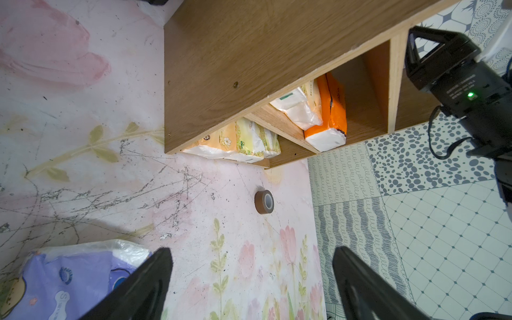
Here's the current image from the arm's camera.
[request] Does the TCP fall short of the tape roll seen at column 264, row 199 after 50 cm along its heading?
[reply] Nope.
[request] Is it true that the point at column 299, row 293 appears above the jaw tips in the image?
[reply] Nope.
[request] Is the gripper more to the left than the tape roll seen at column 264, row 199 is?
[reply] Yep.
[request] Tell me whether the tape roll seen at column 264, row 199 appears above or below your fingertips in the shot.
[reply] Above.
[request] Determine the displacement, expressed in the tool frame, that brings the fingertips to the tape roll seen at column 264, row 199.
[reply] Right 3.0 cm, down 21.3 cm, forward 30.2 cm.
